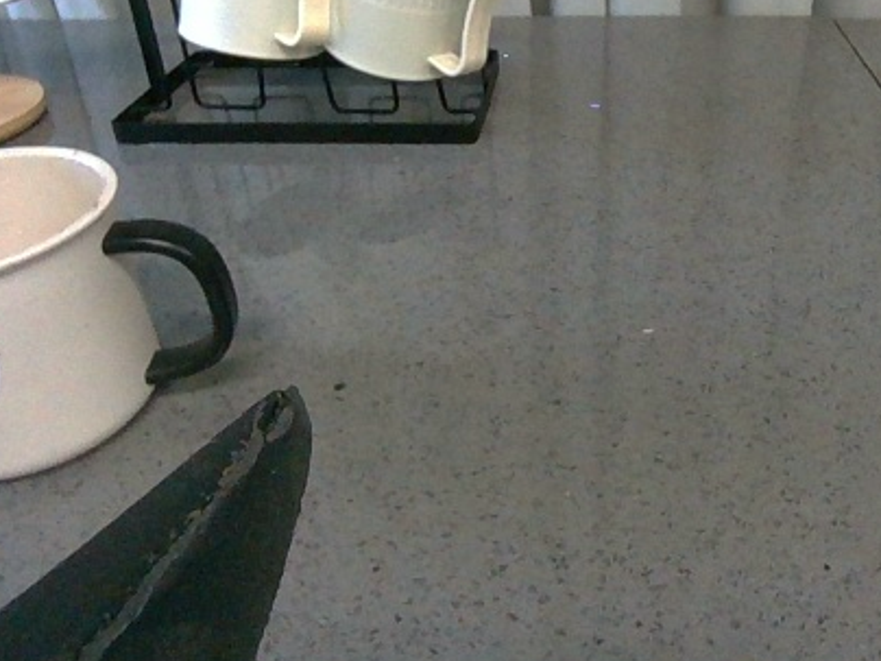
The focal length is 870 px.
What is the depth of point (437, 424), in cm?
31.2
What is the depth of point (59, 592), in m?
0.067
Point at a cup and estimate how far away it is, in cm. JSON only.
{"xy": [11, 352], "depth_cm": 26.5}
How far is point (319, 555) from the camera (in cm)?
26.5
